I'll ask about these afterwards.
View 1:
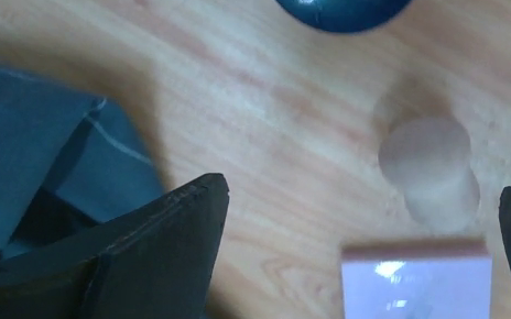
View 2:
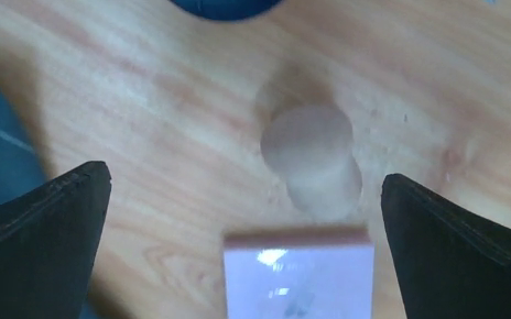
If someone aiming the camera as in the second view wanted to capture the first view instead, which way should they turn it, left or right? left
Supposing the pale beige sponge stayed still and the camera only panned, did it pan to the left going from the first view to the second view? no
